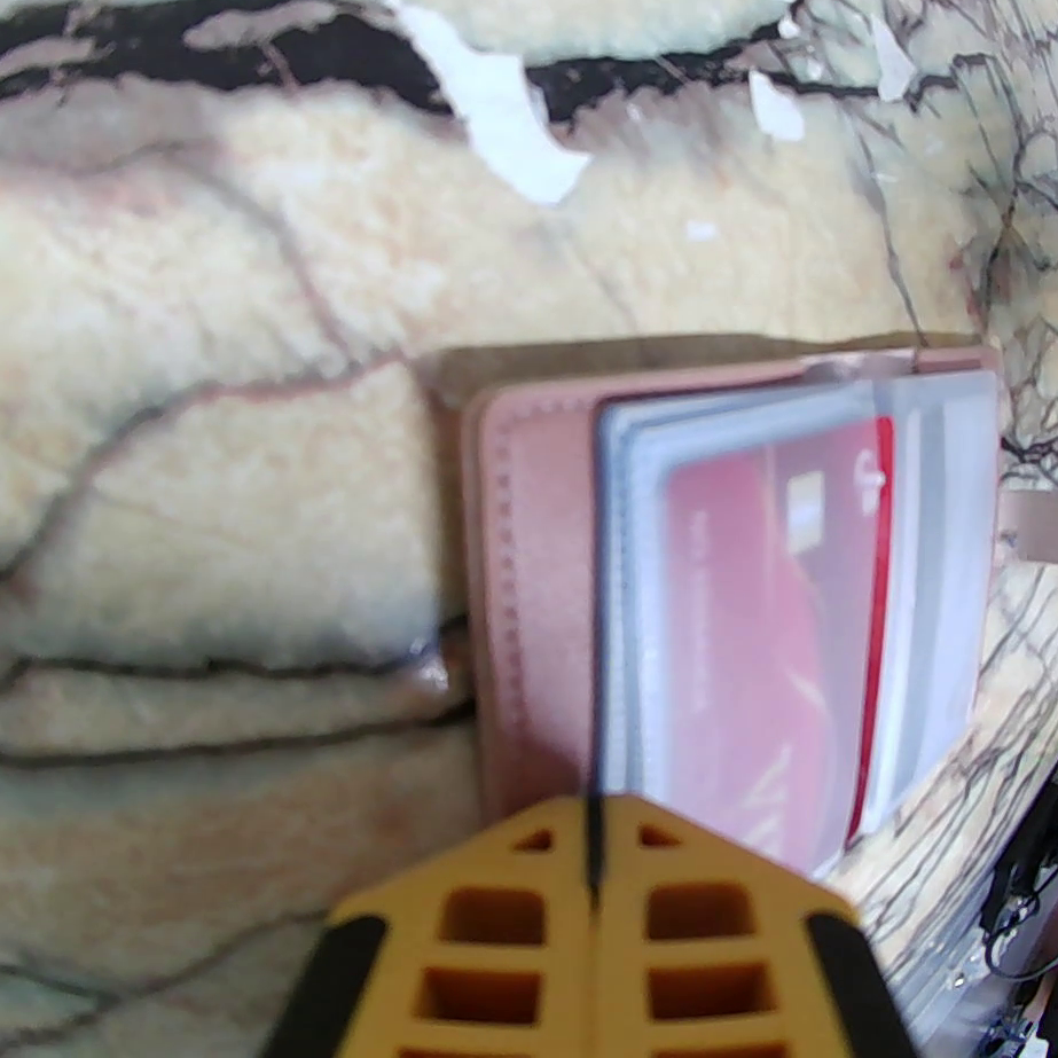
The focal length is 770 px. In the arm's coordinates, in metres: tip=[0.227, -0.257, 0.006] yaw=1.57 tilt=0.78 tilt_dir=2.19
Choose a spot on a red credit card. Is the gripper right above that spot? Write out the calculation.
Red credit card: pixel (769, 640)
Going straight down, the gripper lands at: (542, 795)
Gap right in the picture ≈ 0.031 m
Gap up in the picture ≈ 0.018 m
Picture right, in the arm's axes = (cos(yaw), sin(yaw)) = (cos(1.57), sin(1.57)) = (0.001, 1.000)
Picture up, in the arm's axes = (-sin(yaw), cos(yaw)) = (-1.000, 0.001)
Move = gap right × picture right + gap up × picture up = 0.031 × (0.001, 1.000) + 0.018 × (-1.000, 0.001) = (-0.018, 0.031) m
Target = tip + move = (0.227, -0.257) + (-0.018, 0.031) = (0.209, -0.226) m
Distance to move = √((-0.018)² + 0.031²) = 0.036 m
Lined up (within 0.02 m)? 0.036 ≥ 0.02, so no
